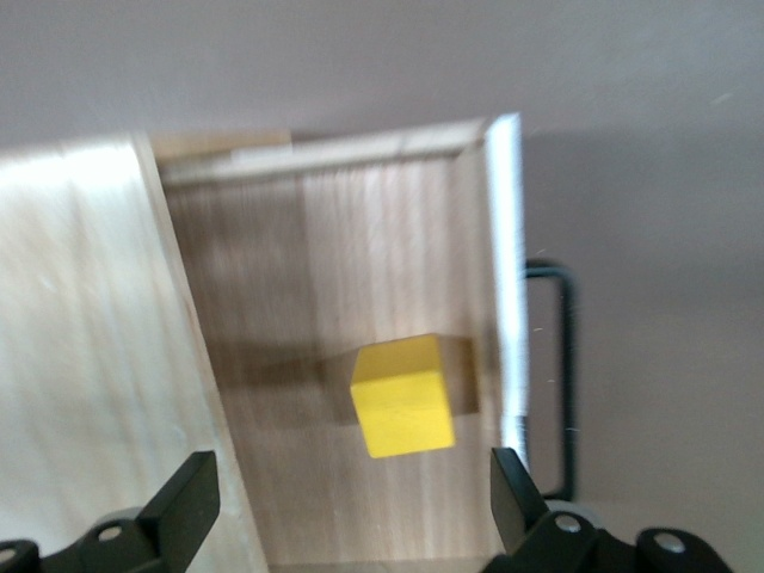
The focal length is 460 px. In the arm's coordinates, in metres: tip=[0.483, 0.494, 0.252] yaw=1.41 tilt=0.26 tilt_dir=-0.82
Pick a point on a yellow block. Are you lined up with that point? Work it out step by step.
Yellow block: at (402, 395)
Going straight down, the gripper lands at: (398, 321)
Offset right in the image ≈ 0.008 m
Offset up in the image ≈ -0.025 m
Image right, in the arm's axes = (cos(yaw), sin(yaw)) = (cos(1.41), sin(1.41)) = (0.160, 0.987)
Image up, in the arm's axes = (-sin(yaw), cos(yaw)) = (-0.987, 0.160)
Move = offset right · image right + offset up · image up = 0.008 · (0.160, 0.987) + (-0.025) · (-0.987, 0.160) = (0.026, 0.004) m
Goal = tip + move = (0.483, 0.494) + (0.026, 0.004) = (0.509, 0.498) m
Distance to move = √(0.026² + 0.004²) = 0.026 m
Lined up (within 0.02 m)? 0.026 ≥ 0.02, so no
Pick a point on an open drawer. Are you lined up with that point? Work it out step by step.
Open drawer: at (358, 238)
Going straight down, the gripper lands at: (398, 321)
Offset right in the image ≈ -0.023 m
Offset up in the image ≈ 0.052 m
Image right, in the arm's axes = (cos(yaw), sin(yaw)) = (cos(1.41), sin(1.41)) = (0.160, 0.987)
Image up, in the arm's axes = (-sin(yaw), cos(yaw)) = (-0.987, 0.160)
Move = offset right · image right + offset up · image up = -0.023 · (0.160, 0.987) + 0.052 · (-0.987, 0.160) = (-0.055, -0.014) m
Goal = tip + move = (0.483, 0.494) + (-0.055, -0.014) = (0.428, 0.480) m
Distance to move = √((-0.055)² + (-0.014)²) = 0.057 m
Lined up (within 0.02 m)? 0.057 ≥ 0.02, so no
